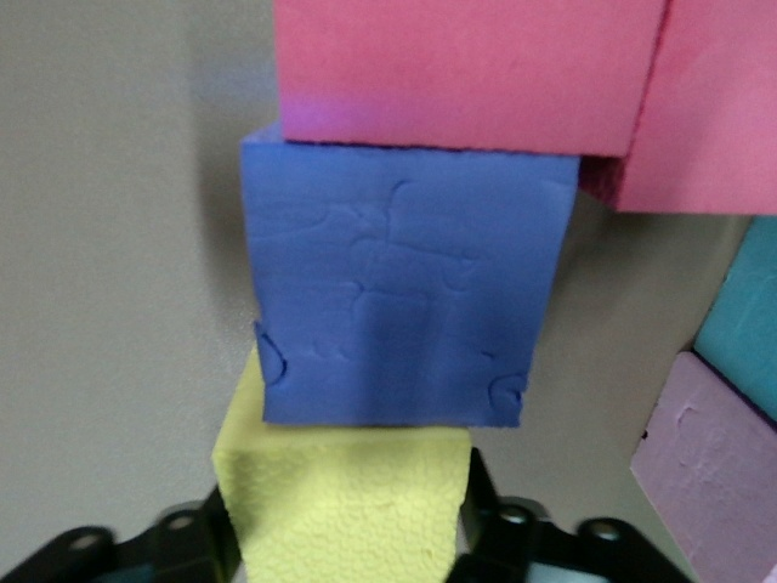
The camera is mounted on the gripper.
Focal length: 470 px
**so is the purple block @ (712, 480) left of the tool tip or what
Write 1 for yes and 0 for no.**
0

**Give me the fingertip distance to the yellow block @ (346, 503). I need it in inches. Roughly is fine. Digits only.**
2

